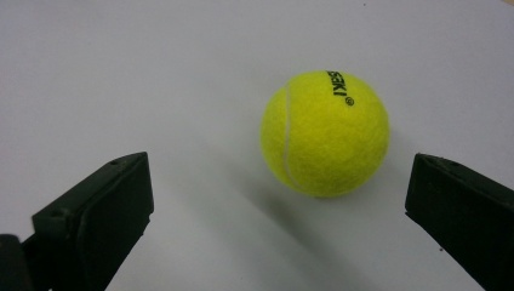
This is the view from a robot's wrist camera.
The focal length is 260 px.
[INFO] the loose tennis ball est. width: 6 centimeters
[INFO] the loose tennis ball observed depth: 11 centimeters
